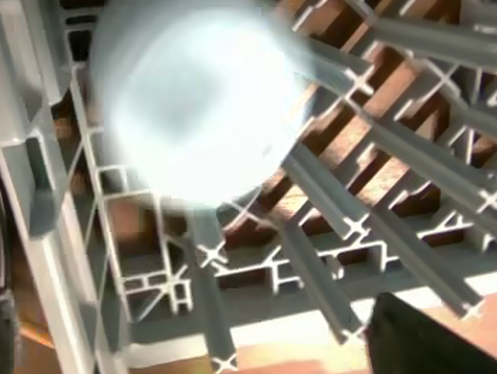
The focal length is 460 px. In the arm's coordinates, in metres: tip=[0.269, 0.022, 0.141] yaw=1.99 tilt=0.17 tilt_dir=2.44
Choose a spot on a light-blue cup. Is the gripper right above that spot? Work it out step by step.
Light-blue cup: at (194, 85)
Going straight down, the gripper lands at: (147, 113)
Offset right in the image ≈ 0.007 m
Offset up in the image ≈ 0.040 m
Image right, in the arm's axes = (cos(yaw), sin(yaw)) = (cos(1.99), sin(1.99)) = (-0.407, 0.913)
Image up, in the arm's axes = (-sin(yaw), cos(yaw)) = (-0.913, -0.407)
Move = offset right × image right + offset up × image up = 0.007 × (-0.407, 0.913) + 0.040 × (-0.913, -0.407) = (-0.039, -0.010) m
Target = tip + move = (0.269, 0.022) + (-0.039, -0.010) = (0.230, 0.012) m
Distance to move = √((-0.039)² + (-0.010)²) = 0.040 m
Lined up (within 0.02 m)? 0.040 ≥ 0.02, so no
